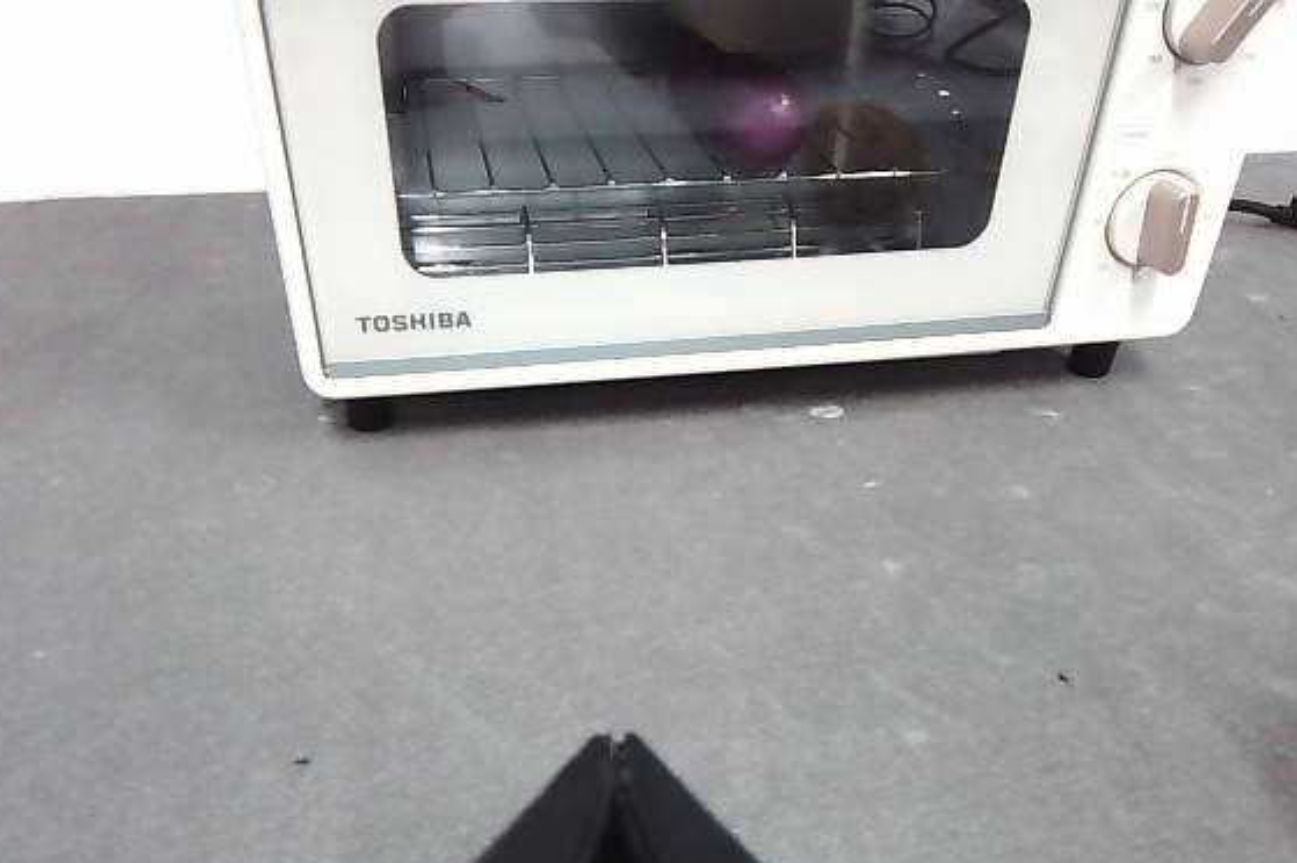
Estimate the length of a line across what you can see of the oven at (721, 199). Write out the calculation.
True size ~ 35.6 cm
Edges: (272, 199), (1228, 199)
Size in pixels = 1228 - 272 = 956 px
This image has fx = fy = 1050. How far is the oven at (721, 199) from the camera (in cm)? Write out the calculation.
Depth = focal length * true size / size in pixels = 1050 * 35.6 / 956 = 39.1 cm
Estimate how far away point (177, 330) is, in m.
0.514
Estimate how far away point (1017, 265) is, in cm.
41.7
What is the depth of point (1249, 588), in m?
0.349
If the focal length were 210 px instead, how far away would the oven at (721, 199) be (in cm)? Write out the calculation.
Depth = focal length * true size / size in pixels = 210 * 35.6 / 956 = 7.8 cm
